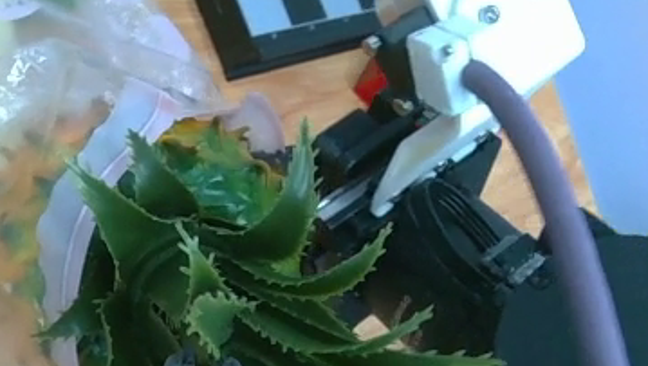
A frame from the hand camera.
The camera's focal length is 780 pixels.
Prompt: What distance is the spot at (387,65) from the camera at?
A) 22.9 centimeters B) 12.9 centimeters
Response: A) 22.9 centimeters

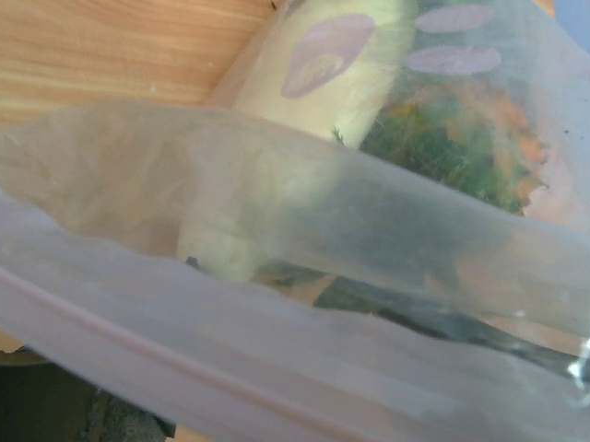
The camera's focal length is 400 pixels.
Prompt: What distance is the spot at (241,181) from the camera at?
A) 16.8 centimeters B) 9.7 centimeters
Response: A) 16.8 centimeters

